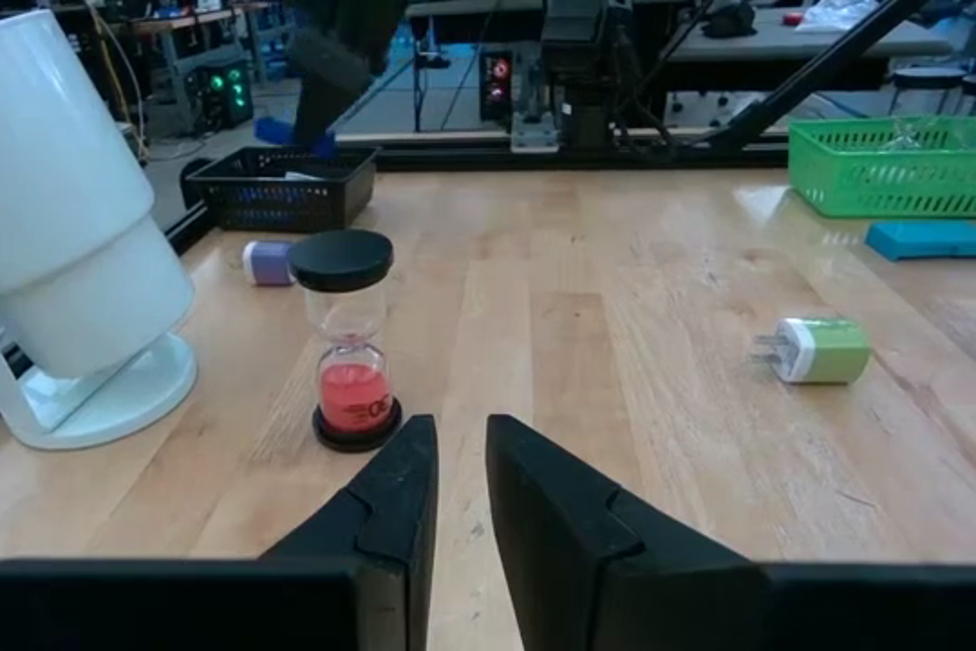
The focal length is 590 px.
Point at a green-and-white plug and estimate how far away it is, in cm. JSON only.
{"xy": [814, 349], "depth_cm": 28.6}
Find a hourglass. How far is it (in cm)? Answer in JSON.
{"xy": [353, 344], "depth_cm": 26.7}
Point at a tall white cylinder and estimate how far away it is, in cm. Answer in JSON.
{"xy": [18, 199], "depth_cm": 23.8}
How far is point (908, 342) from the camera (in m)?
0.326
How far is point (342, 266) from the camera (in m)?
0.237
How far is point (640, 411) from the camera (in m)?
0.294
